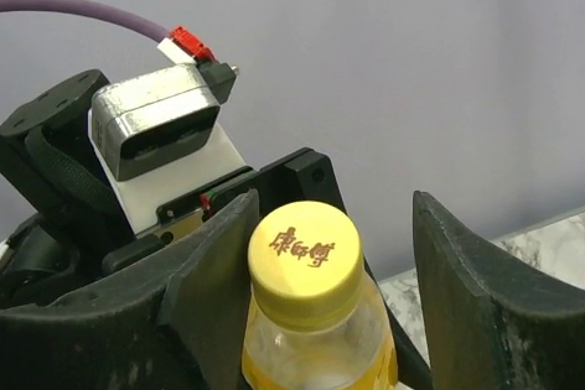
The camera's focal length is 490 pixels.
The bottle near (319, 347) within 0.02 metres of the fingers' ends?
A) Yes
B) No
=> B)
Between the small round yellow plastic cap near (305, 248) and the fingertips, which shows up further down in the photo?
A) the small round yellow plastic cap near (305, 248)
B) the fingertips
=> A)
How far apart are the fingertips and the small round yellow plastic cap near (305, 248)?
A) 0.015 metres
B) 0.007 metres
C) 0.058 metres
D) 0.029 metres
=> D)
